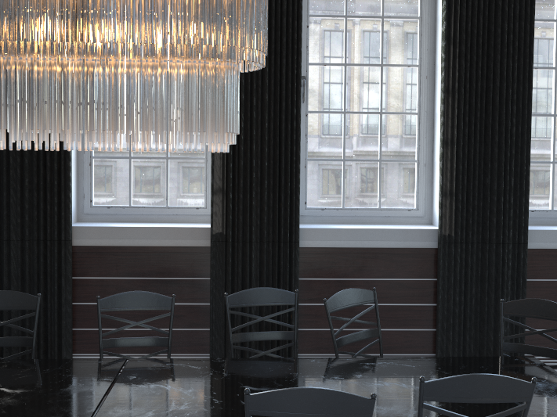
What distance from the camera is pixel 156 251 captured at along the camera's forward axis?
4678mm

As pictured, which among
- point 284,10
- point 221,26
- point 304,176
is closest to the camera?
point 221,26

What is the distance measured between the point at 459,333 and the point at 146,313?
213 centimetres

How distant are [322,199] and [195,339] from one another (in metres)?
1.34

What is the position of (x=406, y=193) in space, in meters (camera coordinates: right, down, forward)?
(0.93, -0.11, 5.07)

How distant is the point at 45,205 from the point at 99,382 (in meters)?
1.95

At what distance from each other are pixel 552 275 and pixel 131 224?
2.94 m

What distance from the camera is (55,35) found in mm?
2612

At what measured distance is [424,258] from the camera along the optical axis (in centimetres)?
474

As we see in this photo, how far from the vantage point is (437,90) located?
4922 millimetres

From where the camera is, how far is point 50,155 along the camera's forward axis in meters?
4.56

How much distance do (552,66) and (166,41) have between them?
3.45 metres

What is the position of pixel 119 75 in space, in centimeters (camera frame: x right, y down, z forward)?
(-68, -57, 298)

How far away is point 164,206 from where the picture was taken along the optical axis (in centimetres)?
500

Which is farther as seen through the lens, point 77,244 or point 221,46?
point 77,244

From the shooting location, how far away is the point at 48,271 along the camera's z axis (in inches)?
181

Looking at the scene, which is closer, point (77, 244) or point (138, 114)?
point (138, 114)

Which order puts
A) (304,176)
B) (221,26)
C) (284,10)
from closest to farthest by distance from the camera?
(221,26), (284,10), (304,176)

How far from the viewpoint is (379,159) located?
5.03 meters

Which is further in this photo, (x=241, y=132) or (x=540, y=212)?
(x=540, y=212)

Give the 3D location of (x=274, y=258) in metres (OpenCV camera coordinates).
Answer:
(-0.03, 0.33, 4.65)

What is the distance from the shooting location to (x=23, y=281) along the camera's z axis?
15.2ft

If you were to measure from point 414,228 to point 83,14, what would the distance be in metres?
2.86
